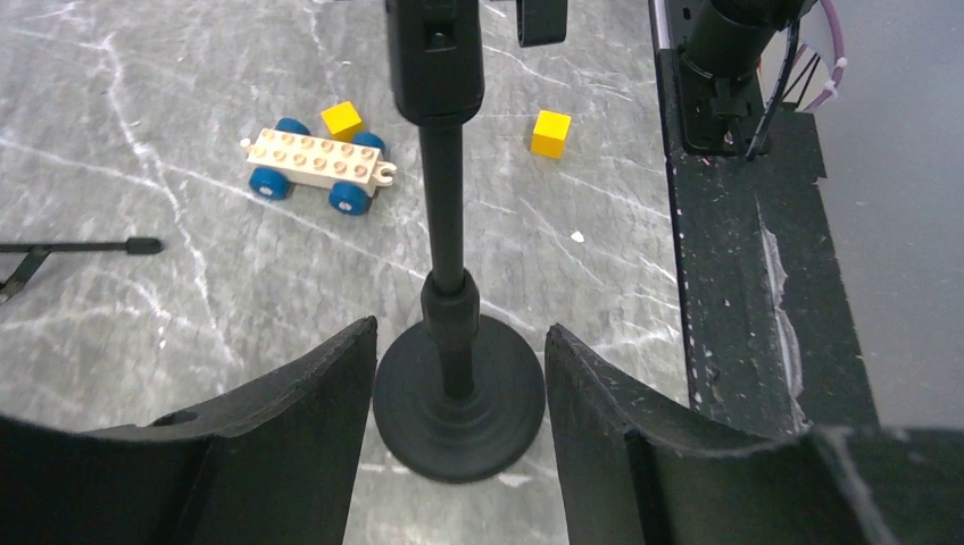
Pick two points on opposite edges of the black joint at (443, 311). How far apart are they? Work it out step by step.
Real size ≈ 2.2 cm
Endpoints: (423, 313), (479, 308)
Size in the image = sqrt((479 - 423)^2 + (313 - 308)^2) = 56 px
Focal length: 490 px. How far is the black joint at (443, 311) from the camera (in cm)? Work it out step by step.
Depth = focal length * real size / size in the image = 490 * 2.2 / 56 = 19.2 cm
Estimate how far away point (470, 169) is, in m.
0.397
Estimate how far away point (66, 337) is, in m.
0.340
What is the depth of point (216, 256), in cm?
36.6
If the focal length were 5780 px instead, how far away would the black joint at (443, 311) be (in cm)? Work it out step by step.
Depth = focal length * real size / size in the image = 5780 * 2.2 / 56 = 227.1 cm
